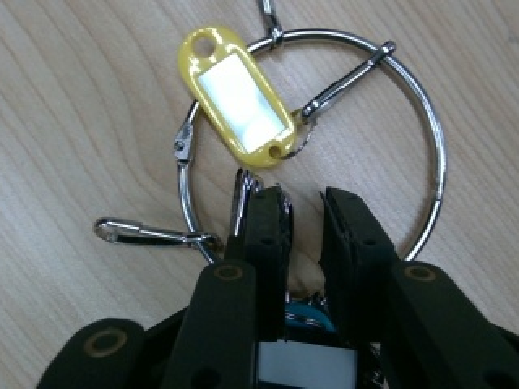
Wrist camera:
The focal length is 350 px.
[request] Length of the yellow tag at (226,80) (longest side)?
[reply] 5.0 cm.
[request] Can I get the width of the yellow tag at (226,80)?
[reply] 2.1 cm.
